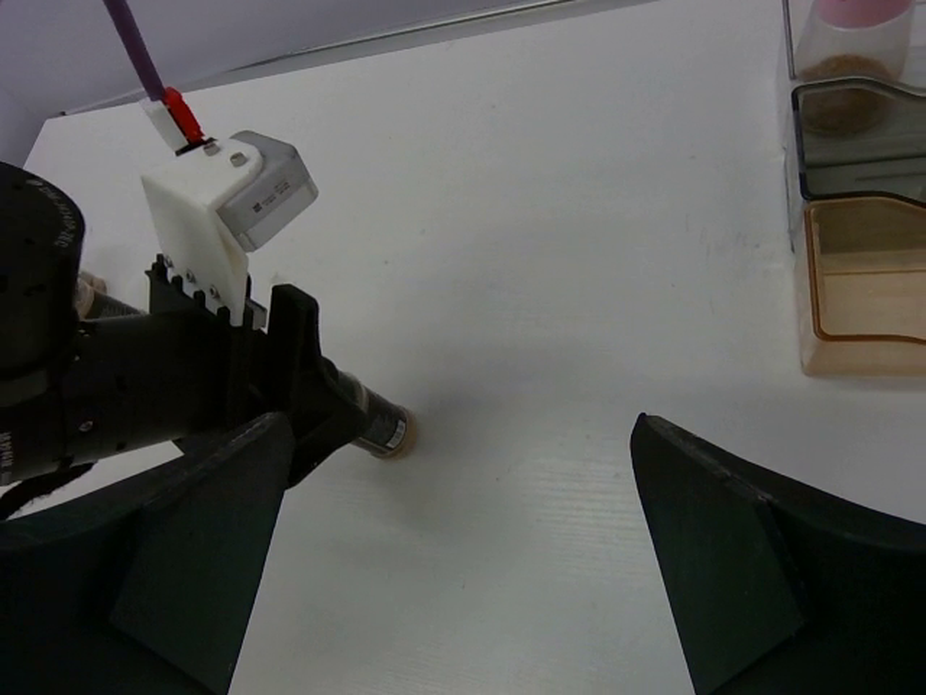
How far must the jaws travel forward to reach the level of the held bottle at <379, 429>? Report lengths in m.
The held bottle at <379, 429>: 0.117 m.

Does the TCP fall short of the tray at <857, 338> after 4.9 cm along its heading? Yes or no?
yes

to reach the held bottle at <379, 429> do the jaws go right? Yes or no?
no

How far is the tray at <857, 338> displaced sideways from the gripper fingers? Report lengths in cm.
18.8 cm to the right or so.

